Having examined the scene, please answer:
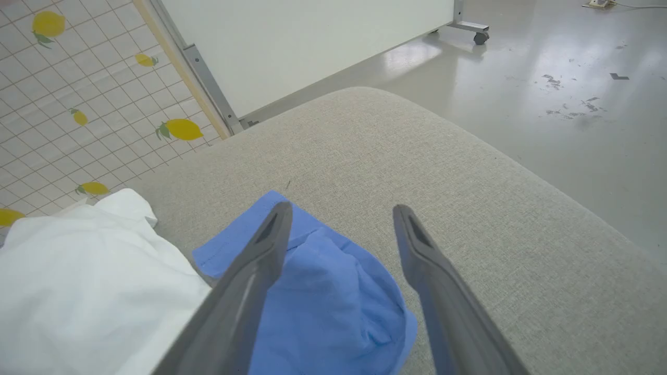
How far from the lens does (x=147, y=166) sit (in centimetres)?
77.3

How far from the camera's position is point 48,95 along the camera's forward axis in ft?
1.877

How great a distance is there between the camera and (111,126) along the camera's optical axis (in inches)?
26.33

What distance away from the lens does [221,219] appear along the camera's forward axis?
0.884 feet

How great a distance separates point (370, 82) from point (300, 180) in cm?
94.4

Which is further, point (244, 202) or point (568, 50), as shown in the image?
point (568, 50)

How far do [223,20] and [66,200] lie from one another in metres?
0.717

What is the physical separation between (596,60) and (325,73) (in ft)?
3.190

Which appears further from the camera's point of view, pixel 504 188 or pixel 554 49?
pixel 554 49

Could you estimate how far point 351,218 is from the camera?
0.240 metres

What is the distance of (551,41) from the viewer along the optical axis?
1.015m

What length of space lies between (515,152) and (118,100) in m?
1.050

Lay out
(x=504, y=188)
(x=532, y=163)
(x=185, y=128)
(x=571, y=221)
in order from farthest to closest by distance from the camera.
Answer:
(x=185, y=128) > (x=532, y=163) > (x=504, y=188) > (x=571, y=221)

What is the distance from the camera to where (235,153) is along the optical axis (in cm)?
36.0

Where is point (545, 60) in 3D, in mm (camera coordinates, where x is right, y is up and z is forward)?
(791, 474, 930)

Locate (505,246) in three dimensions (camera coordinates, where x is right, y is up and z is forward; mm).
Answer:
(135, -47, 200)

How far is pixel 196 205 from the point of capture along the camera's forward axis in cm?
29.3

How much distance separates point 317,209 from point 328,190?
0.026 metres

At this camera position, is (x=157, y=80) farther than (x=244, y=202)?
Yes

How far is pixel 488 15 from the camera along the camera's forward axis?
134.4cm

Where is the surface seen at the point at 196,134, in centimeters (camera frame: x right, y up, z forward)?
(-42.3, 16.1, 77.9)

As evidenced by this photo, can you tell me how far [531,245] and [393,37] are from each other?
1092 millimetres

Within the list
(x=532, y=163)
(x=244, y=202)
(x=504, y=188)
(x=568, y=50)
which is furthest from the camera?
(x=568, y=50)
